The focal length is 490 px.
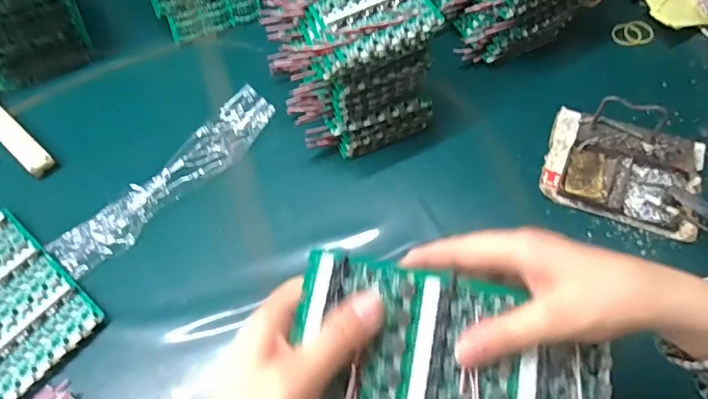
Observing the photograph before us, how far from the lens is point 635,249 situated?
1.546ft

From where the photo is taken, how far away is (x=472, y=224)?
49.6 centimetres

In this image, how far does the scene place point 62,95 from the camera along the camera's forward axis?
0.614 meters

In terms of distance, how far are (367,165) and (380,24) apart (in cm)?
15.8

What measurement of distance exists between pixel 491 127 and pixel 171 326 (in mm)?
395

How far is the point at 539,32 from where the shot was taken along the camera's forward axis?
58.1 centimetres

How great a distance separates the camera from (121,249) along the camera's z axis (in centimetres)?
51.1

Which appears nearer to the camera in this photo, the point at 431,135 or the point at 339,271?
the point at 339,271

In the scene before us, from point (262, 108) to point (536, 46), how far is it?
1.123 ft

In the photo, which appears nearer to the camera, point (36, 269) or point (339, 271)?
point (339, 271)

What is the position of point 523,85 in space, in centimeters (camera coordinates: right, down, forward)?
(20.4, -13.7, 58.3)

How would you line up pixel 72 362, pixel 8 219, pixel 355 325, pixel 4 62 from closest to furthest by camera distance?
pixel 355 325, pixel 72 362, pixel 8 219, pixel 4 62

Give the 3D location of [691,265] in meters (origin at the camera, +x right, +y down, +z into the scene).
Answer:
(0.312, 0.060, 0.454)

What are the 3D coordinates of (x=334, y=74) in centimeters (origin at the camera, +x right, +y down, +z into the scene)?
(-1.8, -11.7, 45.7)

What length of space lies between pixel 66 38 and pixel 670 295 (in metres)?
0.672

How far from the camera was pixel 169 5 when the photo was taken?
624 mm

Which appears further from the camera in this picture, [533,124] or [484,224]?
[533,124]

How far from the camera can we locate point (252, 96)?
57.9 cm

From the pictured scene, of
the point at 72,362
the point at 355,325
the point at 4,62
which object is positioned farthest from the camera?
the point at 4,62

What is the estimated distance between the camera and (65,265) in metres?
0.501

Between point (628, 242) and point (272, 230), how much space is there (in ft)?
1.156

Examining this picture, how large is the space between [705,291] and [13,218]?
0.607m

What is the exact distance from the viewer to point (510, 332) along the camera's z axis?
0.899ft
